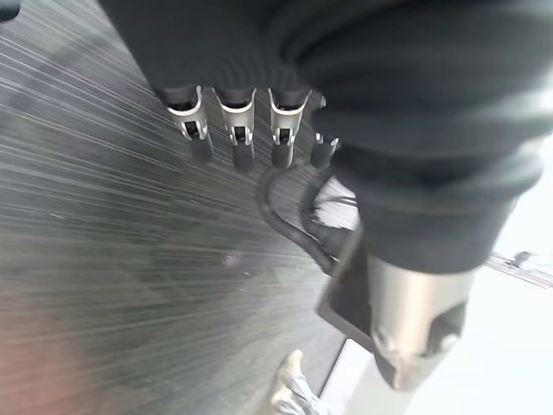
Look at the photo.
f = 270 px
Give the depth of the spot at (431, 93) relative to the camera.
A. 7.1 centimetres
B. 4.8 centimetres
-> B.
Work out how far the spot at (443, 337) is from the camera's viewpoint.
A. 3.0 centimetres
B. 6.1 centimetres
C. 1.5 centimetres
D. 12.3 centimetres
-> B.
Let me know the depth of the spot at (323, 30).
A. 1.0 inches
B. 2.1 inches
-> B.
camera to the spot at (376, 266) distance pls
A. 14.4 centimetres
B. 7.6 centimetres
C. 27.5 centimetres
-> B.
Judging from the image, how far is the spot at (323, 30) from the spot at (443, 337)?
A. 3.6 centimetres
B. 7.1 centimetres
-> B.
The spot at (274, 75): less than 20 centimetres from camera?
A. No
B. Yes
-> B.
